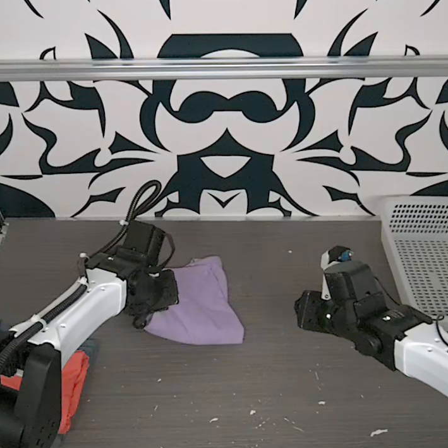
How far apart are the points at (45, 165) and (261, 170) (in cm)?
52.7
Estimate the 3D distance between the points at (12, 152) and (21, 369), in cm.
78.4
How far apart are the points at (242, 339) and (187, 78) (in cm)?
55.5
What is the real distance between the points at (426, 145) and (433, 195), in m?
0.161
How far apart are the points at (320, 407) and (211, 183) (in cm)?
58.7
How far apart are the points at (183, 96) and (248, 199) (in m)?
0.331
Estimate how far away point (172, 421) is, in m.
0.906
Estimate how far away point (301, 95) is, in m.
1.024
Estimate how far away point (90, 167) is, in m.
1.143
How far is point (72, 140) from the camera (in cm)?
110.4
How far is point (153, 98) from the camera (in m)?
1.027
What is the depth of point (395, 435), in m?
0.882
